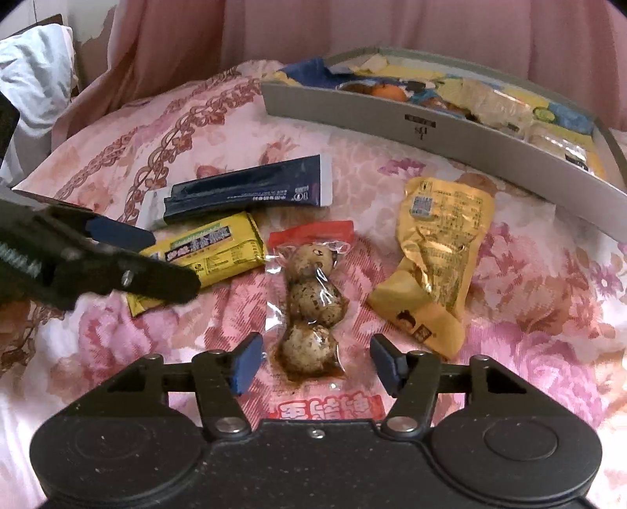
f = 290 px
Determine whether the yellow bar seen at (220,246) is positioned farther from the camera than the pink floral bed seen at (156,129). no
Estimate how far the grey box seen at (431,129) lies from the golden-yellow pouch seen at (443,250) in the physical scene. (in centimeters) 8.8 cm
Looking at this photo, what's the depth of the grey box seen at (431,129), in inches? 7.0 in
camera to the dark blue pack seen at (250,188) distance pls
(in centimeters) 20.7 cm
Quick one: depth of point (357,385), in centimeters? 14.8 cm
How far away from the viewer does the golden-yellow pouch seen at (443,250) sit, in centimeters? 16.3 cm
